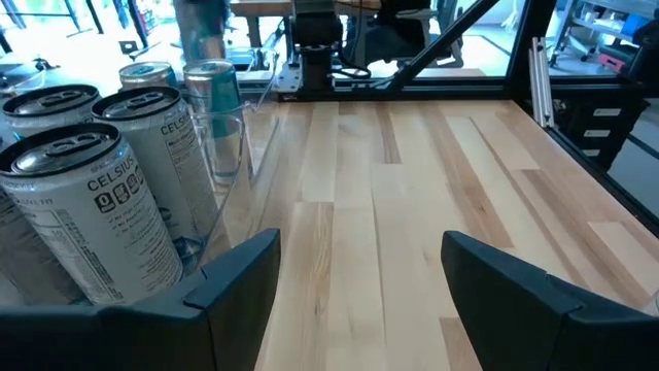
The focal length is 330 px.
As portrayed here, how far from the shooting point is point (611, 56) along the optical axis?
2711mm

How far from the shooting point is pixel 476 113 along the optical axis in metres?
0.566

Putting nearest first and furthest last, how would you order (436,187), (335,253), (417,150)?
(335,253), (436,187), (417,150)

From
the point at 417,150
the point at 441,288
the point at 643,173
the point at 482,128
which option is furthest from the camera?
the point at 643,173

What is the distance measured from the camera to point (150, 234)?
20.0cm

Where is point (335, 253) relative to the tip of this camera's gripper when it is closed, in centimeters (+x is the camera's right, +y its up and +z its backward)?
(-0.8, -4.3, -21.2)

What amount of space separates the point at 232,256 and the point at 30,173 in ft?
0.450

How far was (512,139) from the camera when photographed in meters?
0.493

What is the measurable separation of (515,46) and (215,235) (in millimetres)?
573

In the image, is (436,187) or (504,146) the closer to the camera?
(436,187)

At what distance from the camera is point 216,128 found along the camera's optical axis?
346 millimetres

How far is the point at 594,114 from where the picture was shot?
612 millimetres

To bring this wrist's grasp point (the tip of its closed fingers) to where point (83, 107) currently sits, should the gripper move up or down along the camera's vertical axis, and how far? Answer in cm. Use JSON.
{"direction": "up", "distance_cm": 7.2}

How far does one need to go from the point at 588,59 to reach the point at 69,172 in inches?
156.05

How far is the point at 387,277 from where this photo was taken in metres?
0.296

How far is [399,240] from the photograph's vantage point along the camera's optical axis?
332 millimetres

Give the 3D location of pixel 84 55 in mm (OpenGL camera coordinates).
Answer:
(-2722, 1467, -3622)

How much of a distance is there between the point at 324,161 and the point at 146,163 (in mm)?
268

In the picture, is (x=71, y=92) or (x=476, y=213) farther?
(x=476, y=213)

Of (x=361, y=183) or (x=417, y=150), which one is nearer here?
(x=361, y=183)

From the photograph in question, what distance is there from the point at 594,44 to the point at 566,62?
0.815ft

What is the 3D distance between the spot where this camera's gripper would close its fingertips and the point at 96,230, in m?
0.148

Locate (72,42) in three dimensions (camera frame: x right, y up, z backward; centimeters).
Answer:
(-311.5, 174.8, -394.9)

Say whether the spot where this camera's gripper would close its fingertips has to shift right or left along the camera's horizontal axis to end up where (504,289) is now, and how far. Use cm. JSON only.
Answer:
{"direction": "right", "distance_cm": 2.8}

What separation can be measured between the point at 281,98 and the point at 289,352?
48.3cm

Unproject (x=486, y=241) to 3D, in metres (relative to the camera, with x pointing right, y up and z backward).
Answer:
(0.152, -0.052, -0.329)

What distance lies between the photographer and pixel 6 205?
6.68 inches
